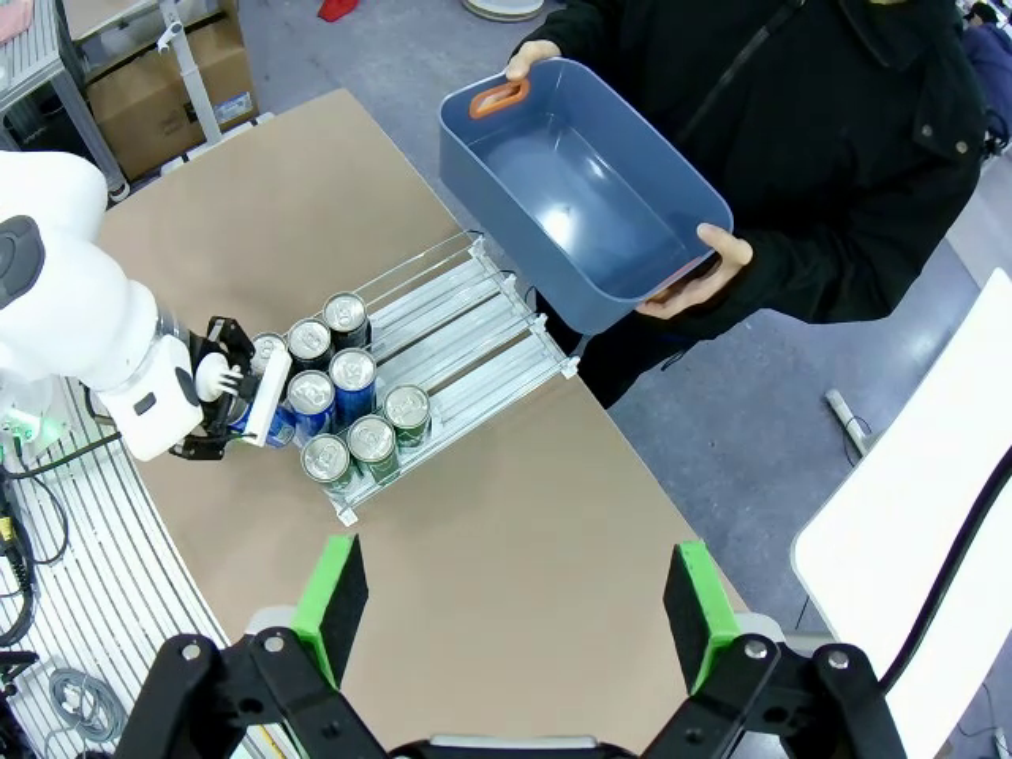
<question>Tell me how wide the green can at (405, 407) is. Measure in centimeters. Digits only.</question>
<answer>5</answer>
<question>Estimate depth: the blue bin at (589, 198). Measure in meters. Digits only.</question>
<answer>0.61</answer>
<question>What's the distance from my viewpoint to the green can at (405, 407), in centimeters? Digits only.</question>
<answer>61</answer>
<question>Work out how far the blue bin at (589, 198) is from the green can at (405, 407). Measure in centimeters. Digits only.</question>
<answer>31</answer>
